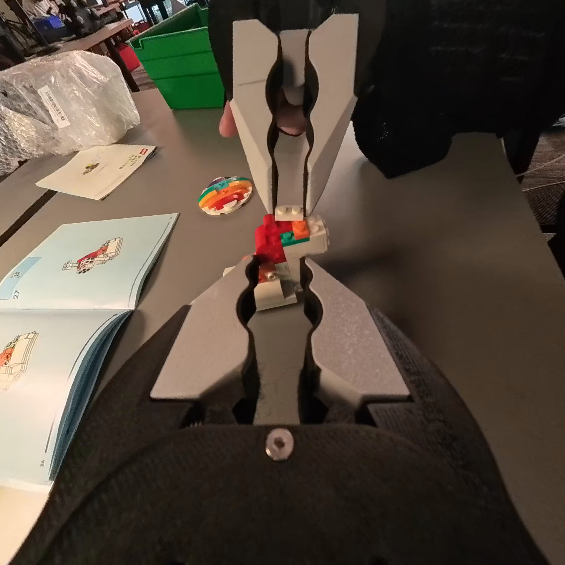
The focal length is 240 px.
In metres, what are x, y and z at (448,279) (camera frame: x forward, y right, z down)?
(0.173, 0.122, -0.002)

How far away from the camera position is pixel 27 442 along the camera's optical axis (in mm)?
159

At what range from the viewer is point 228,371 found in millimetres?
69

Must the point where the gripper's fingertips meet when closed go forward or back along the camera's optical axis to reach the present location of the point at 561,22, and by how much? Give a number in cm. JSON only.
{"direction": "forward", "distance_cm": 2.9}

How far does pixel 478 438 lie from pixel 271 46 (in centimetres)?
19.2

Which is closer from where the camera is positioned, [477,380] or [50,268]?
[477,380]

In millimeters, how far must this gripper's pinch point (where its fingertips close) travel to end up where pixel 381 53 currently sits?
200

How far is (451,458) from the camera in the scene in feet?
0.17

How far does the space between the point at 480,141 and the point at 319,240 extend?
0.816 feet

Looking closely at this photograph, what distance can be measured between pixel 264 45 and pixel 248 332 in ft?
0.52

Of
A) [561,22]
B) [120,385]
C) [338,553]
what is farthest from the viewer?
[561,22]

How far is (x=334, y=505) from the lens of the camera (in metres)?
0.04

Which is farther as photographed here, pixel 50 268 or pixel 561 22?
pixel 50 268

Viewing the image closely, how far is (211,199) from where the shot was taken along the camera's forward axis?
10.48 inches

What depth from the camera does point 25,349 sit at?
0.599 feet

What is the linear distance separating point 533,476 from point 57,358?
0.957 ft

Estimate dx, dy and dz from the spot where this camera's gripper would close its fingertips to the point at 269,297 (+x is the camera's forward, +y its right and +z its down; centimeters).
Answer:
(1.6, -1.0, 2.6)

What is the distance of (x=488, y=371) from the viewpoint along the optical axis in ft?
0.45

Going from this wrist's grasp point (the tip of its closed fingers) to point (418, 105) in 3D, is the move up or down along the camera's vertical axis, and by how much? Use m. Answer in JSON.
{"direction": "up", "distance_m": 0.152}

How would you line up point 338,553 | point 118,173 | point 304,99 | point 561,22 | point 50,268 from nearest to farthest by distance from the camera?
1. point 338,553
2. point 304,99
3. point 561,22
4. point 50,268
5. point 118,173

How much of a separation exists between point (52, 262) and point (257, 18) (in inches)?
11.76

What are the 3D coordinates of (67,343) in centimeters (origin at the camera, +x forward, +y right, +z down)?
(17.8, -16.2, 4.6)

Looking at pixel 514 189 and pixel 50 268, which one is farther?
pixel 50 268

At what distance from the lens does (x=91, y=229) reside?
29.1cm

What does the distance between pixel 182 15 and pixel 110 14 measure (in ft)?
15.79

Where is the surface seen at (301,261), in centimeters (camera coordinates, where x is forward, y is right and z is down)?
(13.6, 1.1, -1.2)

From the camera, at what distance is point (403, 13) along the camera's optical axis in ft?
0.60
